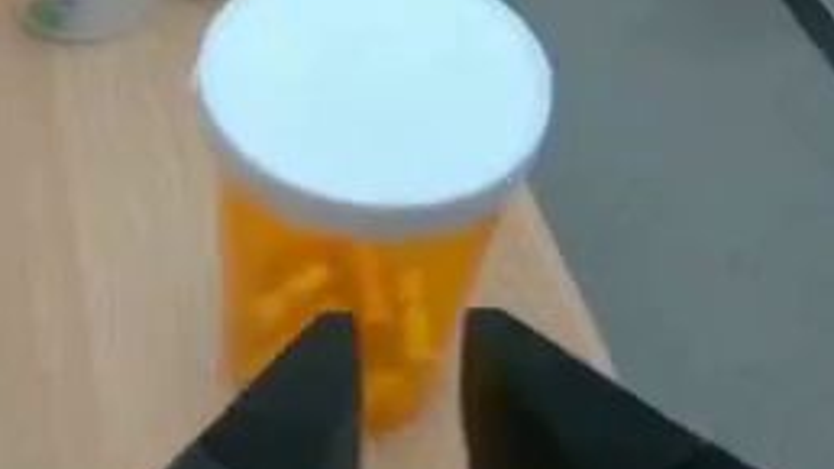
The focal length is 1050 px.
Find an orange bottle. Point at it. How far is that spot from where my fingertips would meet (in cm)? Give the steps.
Where the fingertips would meet: pixel (406, 350), depth ~ 10.9 cm
Orange bottle: pixel (370, 179), depth ~ 12.1 cm
Forward = object depth - fingertip depth = 12.1 - 10.9 = 1.2 cm
Right of the fingertips ~ -0.3 cm
Down from the fingertips ~ -1.8 cm
Total distance = sqrt(forward**2 + right**2 + down**2) = sqrt(1.2**2 + (-0.3)**2 + (-1.8)**2) = 2.2 cm
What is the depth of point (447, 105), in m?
0.129
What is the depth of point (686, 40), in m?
1.701
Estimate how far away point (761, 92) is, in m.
1.632
